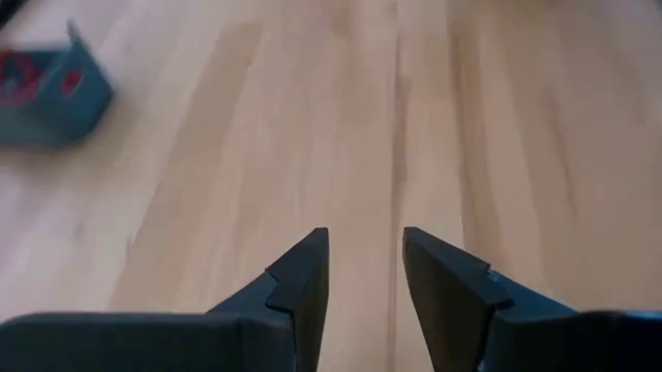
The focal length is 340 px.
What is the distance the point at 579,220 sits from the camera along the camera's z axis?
0.213 metres

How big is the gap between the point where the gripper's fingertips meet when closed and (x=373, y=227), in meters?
0.120

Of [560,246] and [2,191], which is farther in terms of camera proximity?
[2,191]

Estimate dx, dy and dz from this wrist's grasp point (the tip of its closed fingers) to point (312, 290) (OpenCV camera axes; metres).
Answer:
(-0.015, 0.004, -0.034)

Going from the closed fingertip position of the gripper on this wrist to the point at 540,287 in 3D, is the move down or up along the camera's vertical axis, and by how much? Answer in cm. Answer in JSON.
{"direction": "down", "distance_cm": 3.9}

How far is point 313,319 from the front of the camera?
7.9 centimetres

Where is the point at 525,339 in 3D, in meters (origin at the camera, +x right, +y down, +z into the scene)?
(0.028, 0.022, 0.048)

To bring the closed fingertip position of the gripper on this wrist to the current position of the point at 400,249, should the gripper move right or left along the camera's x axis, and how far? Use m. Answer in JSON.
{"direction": "right", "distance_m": 0.034}

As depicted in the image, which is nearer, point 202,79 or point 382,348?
point 382,348

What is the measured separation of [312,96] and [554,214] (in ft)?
0.673

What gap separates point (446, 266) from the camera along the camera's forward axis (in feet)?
0.250

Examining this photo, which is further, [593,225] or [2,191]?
[2,191]

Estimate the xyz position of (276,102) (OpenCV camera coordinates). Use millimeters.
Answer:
(-50, -76, 296)

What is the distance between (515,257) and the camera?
0.207m

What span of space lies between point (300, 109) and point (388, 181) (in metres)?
0.103

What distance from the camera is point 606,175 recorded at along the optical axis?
22.5 cm

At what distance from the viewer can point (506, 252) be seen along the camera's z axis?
0.685 ft

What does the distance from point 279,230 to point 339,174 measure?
0.200 feet

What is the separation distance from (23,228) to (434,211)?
1.049ft

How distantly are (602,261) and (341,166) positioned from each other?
176 millimetres

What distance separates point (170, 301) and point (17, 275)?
12.8cm

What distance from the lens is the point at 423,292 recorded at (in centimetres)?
8.8

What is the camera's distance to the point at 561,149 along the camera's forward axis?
23.9cm

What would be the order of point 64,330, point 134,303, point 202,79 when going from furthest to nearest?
point 202,79, point 134,303, point 64,330

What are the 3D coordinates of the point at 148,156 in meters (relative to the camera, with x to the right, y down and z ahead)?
(-0.159, -0.028, 0.285)

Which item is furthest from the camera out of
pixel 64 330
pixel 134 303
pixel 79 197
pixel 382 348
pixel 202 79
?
pixel 202 79

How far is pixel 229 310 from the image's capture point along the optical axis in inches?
2.29
